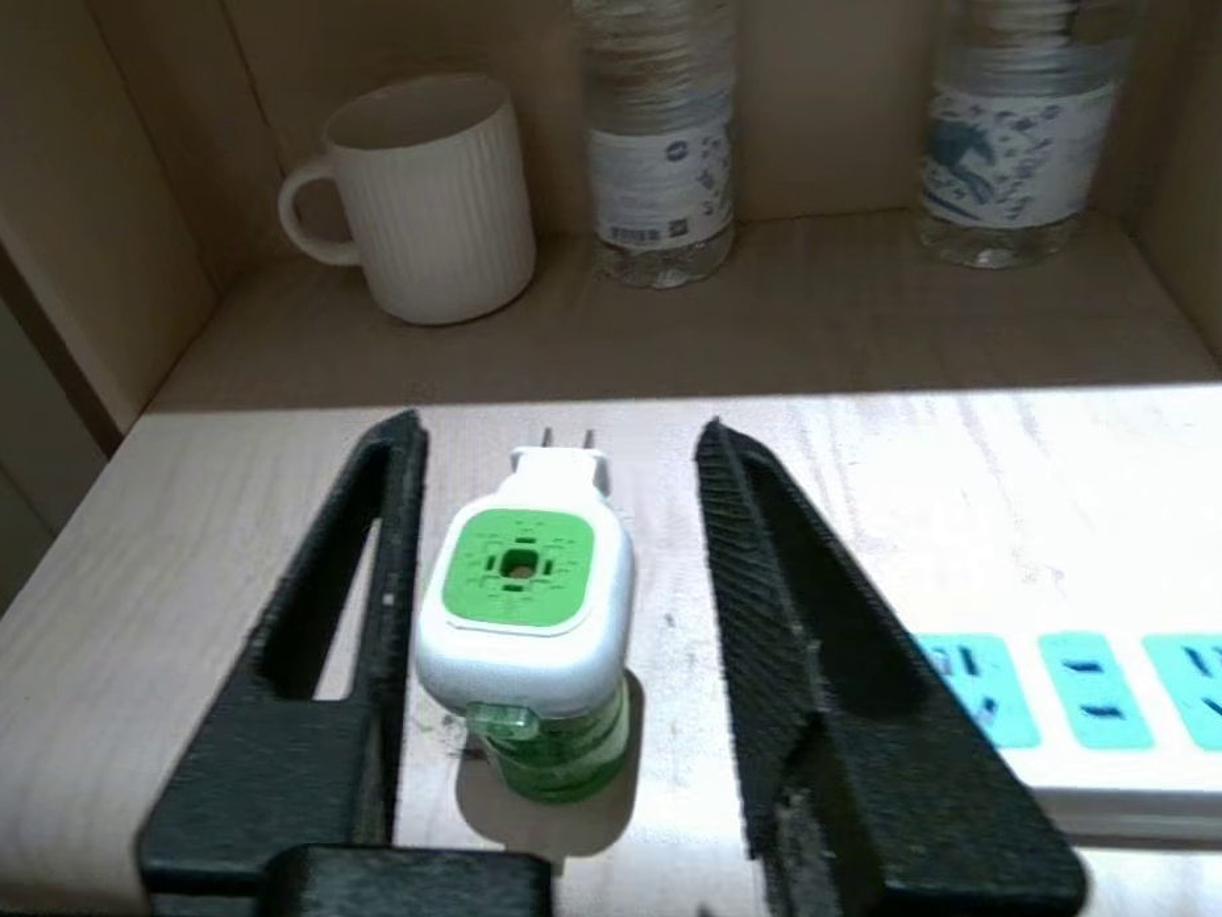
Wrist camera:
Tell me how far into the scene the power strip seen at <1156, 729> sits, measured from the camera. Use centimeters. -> 20.7
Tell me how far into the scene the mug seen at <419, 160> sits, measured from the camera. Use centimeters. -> 37.6
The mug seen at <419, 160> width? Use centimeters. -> 12.6
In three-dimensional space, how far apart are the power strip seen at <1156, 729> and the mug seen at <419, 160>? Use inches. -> 12.9
